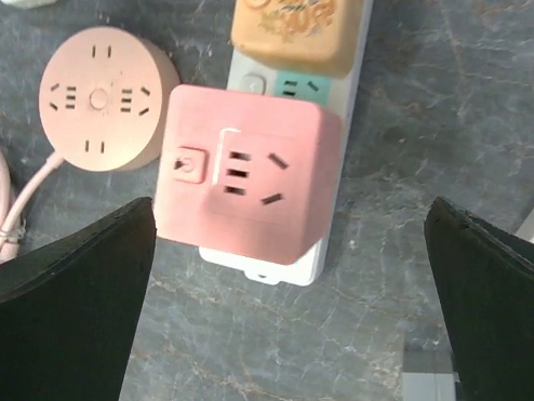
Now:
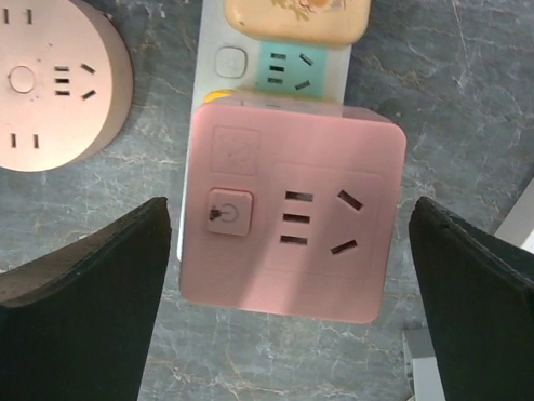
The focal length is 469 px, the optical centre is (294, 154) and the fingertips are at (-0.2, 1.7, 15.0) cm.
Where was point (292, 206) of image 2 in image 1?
[235, 164]
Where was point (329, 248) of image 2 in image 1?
[261, 198]
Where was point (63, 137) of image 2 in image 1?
[122, 145]
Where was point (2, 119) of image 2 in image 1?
[81, 129]
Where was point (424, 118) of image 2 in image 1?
[425, 145]
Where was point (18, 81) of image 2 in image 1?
[96, 100]
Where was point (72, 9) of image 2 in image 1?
[139, 46]
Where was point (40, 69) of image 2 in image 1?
[112, 91]
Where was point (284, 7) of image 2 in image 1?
[274, 33]
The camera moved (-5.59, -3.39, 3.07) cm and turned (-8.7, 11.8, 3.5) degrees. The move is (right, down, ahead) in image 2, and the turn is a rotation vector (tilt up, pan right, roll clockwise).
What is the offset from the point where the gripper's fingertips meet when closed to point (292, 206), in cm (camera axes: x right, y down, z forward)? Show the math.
Match in image 1: (235, 164)
Lens distortion: small
With the camera's turn undone = (235, 164) rotated by (8.7, -11.8, -3.5) degrees = (130, 98)
Parallax in x = 130 - 292 = -162 px
Pixels from centre = 130 - 294 = -164 px
Depth = (focal length × move right - pixels from centre × move ahead) / parallax = (469 × (-5.59) - (-164) × 3.07) / (-162) = (-2621.71 - (-503.48)) / (-162) = -2118.23 / (-162) = 13.1 cm
Right of the camera = (x - centre x) × depth / focal length = (292 - 294) × 13.1 / 469 = -0.1 cm
Down from the camera = (y - centre y) × depth / focal length = (206 - 154) × 13.1 / 469 = 1.5 cm
Offset = (right, down, depth) - fingertips = (-0.1, 1.5, 13.1) - (-0.2, 1.7, 15.0) = (0.1, -0.2, -1.9) cm
Between the fingers? maybe
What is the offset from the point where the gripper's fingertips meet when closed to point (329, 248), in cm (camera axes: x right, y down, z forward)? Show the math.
Match in image 1: (261, 198)
Lens distortion: small
With the camera's turn undone = (261, 198) rotated by (8.7, -11.8, -3.5) degrees = (162, 132)
Parallax in x = 162 - 329 = -167 px
Pixels from centre = 162 - 294 = -132 px
Depth = (focal length × move right - pixels from centre × move ahead) / parallax = (469 × (-5.59) - (-132) × 3.07) / (-167) = (-2621.71 - (-405.24)) / (-167) = -2216.47 / (-167) = 13.3 cm
Right of the camera = (x - centre x) × depth / focal length = (329 - 294) × 13.3 / 469 = 1.0 cm
Down from the camera = (y - centre y) × depth / focal length = (248 - 154) × 13.3 / 469 = 2.7 cm
Offset = (right, down, depth) - fingertips = (1.0, 2.7, 13.3) - (-0.2, 1.7, 15.0) = (1.2, 1.0, -1.7) cm
Between the fingers? yes
